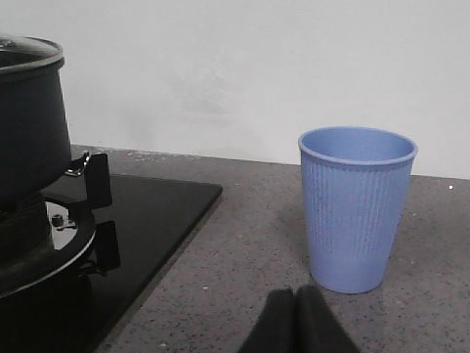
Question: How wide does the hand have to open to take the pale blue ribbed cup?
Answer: roughly 2.6 in

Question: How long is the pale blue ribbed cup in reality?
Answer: roughly 4.8 in

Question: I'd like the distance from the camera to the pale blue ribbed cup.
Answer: roughly 12.1 in

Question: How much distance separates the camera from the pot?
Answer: roughly 12.0 in

